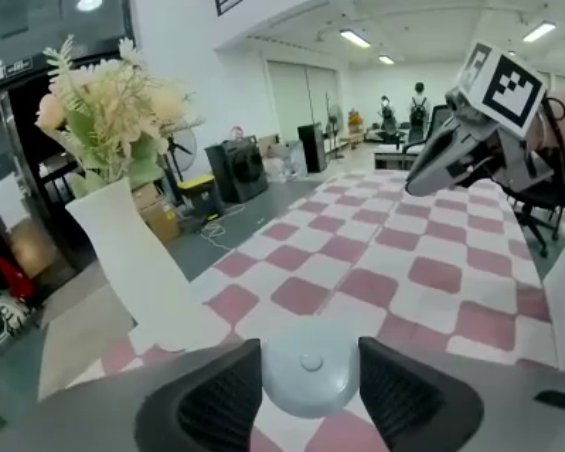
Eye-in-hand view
<question>how far is the matt white vase at 135,267 from the matt checked tablecloth at 428,282 in real life</question>
<answer>About 403 millimetres, straight-line.</answer>
<question>What depth would a depth sensor at the camera report for the matt checked tablecloth at 428,282?</question>
<answer>It's roughly 279 millimetres from the lens.</answer>
<question>Let me know whether the matt white vase at 135,267 is farther from the camera than 500 millimetres. Yes or no?</question>
<answer>no</answer>
